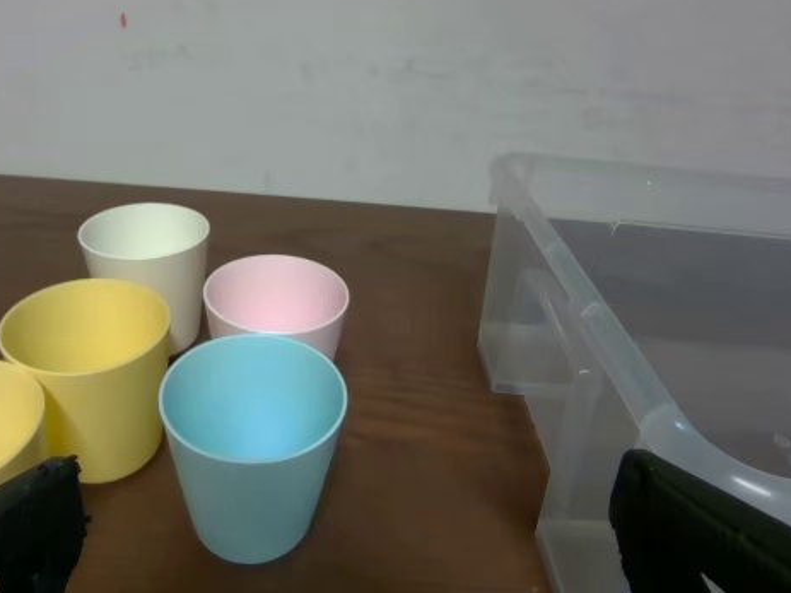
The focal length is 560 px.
Measured along its longest side, the blue cup @ (255, 393) is about 10 cm.
Edge to edge, the blue cup @ (255, 393) spans 7 cm.
The distance from the container @ (680, 334) to the blue cup @ (255, 393) is 33 cm.
